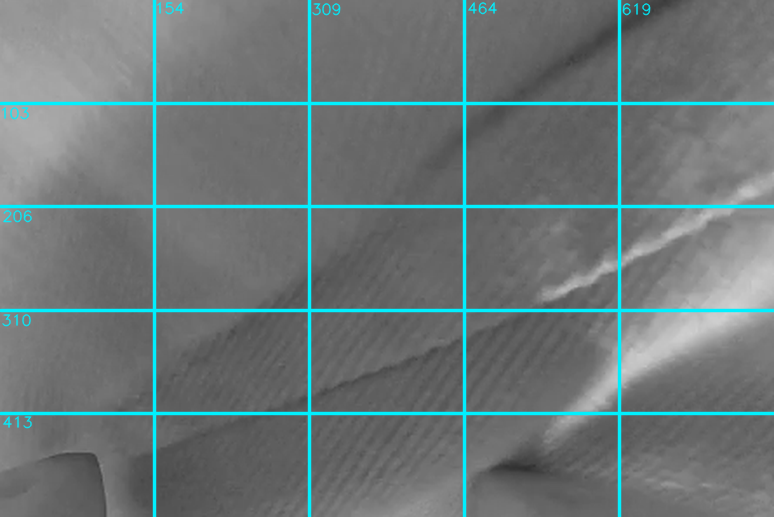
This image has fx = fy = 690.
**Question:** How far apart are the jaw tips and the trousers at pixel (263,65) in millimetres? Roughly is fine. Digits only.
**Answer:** 57

